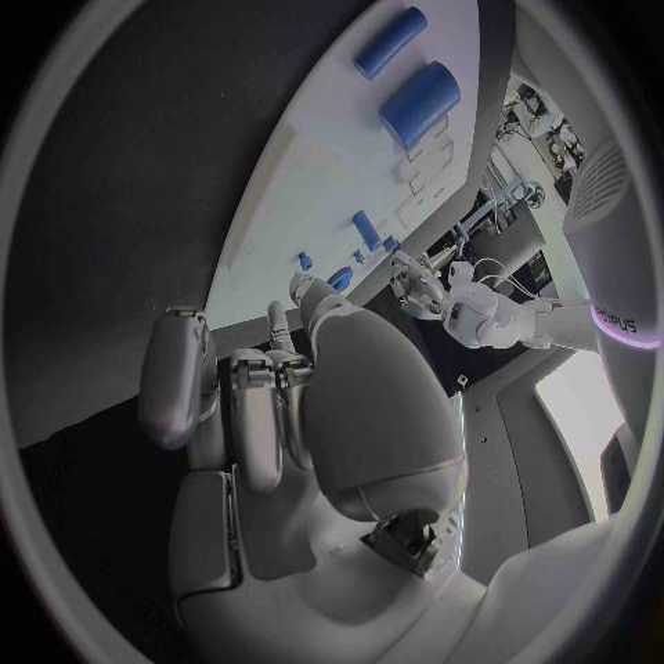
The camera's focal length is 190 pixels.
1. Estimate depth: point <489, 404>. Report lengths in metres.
Point <489, 404> sits about 1.657 m away.
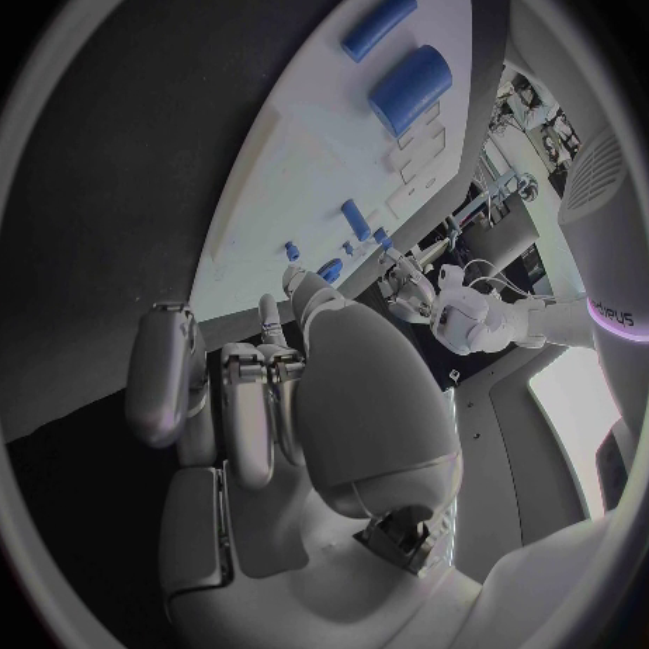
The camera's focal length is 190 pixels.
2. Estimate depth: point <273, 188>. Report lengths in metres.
Point <273, 188> sits about 0.118 m away.
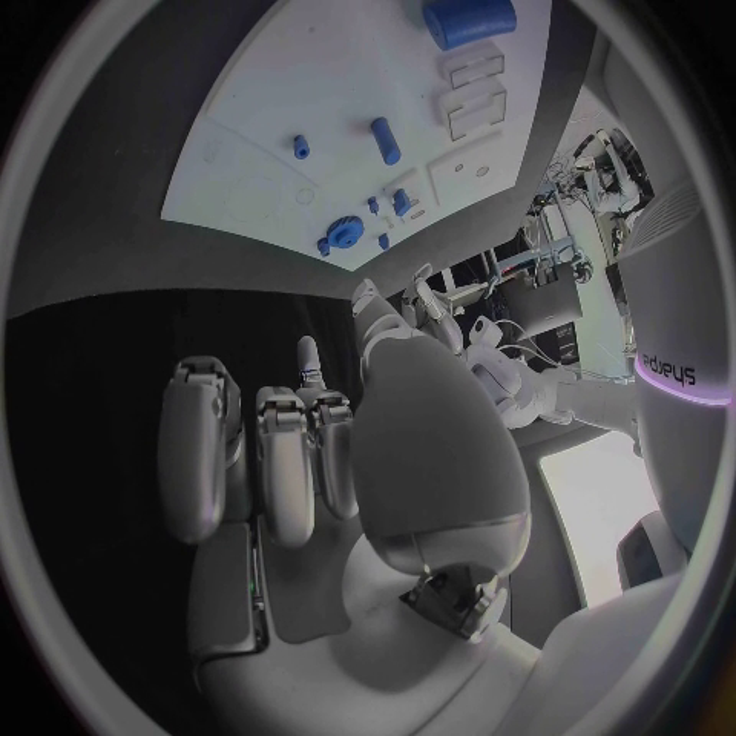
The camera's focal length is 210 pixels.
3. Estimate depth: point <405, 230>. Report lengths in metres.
Point <405, 230> sits about 0.367 m away.
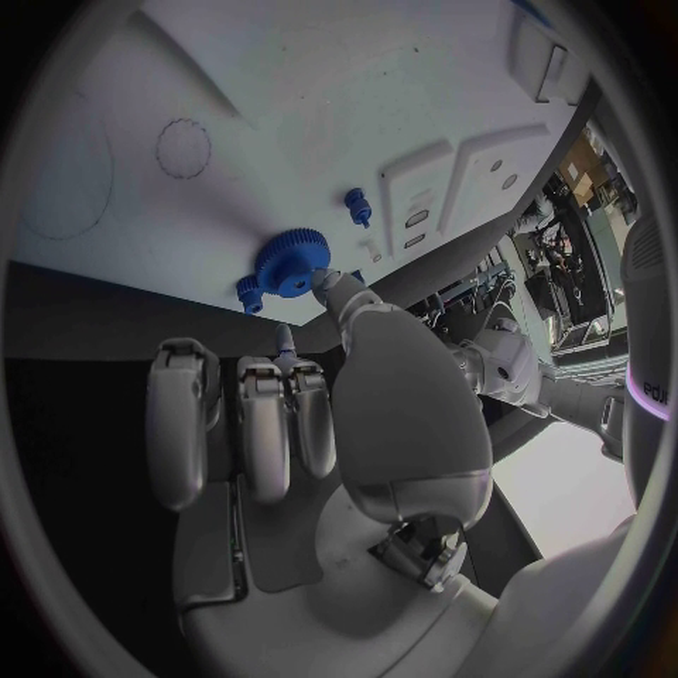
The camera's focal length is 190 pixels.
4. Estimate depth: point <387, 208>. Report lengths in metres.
Point <387, 208> sits about 0.127 m away.
